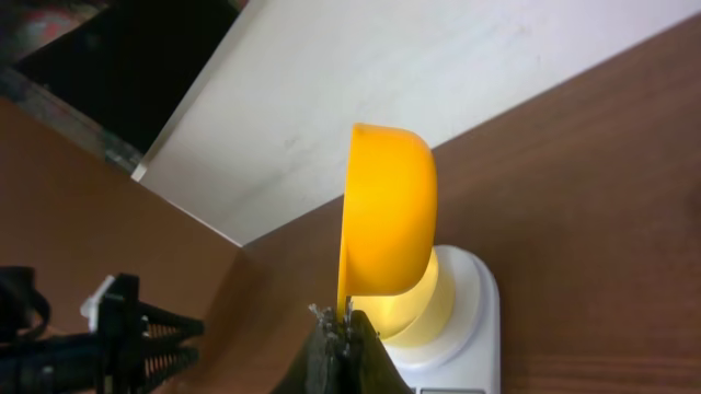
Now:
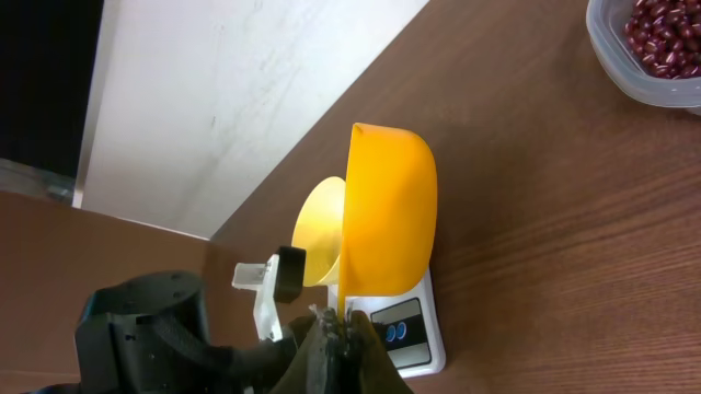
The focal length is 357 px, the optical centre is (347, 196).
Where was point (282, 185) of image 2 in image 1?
[336, 219]
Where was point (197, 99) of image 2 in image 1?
[287, 118]
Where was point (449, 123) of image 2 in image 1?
[548, 217]
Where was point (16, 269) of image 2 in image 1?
[66, 223]
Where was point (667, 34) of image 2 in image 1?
out of view
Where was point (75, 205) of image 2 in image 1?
[134, 177]
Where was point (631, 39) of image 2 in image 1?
out of view
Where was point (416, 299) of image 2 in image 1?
[481, 390]
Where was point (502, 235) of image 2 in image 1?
[599, 357]
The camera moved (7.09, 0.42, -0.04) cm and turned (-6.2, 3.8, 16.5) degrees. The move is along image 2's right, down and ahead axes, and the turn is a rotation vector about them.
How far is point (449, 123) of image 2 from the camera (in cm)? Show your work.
In image 1: (548, 217)
Lens distortion: small
Corrected for the turn = (548, 217) rotated by (6.2, -3.8, -16.5) degrees = (512, 126)
Parallax in x = 512 - 449 = 63 px
Pixels from centre = 512 - 347 = 165 px
Depth = (focal length * move right - pixels from centre * move ahead) / parallax = (357 * 7.09 - 165 * (-0.04)) / 63 = (2531.13 - (-6.6)) / 63 = 2537.73 / 63 = 40.3 cm
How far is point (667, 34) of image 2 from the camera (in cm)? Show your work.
In image 1: out of view, so can't triangulate
Estimated depth ≈ 19.6 cm
